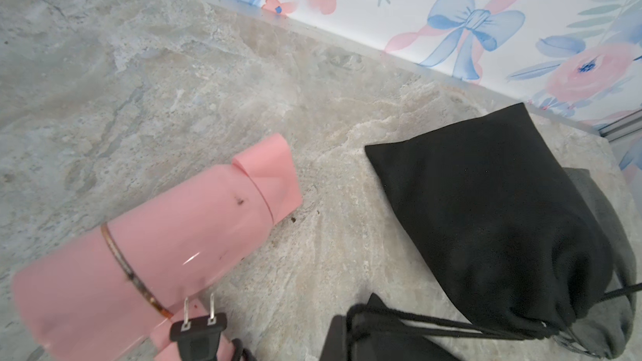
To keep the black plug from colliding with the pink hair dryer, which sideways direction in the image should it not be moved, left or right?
left
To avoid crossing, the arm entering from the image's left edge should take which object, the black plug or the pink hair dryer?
the pink hair dryer
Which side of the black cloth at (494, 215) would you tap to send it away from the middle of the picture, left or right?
left
